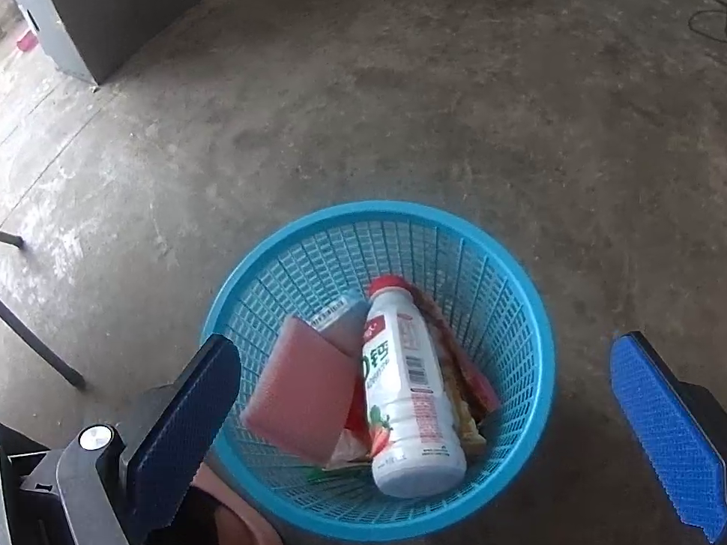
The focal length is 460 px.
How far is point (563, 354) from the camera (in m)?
0.479
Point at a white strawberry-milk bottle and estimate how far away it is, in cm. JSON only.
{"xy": [413, 436], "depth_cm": 26.6}
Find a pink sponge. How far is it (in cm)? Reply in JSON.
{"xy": [296, 409], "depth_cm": 31.2}
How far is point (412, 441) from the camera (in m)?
0.263
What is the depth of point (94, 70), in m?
0.840
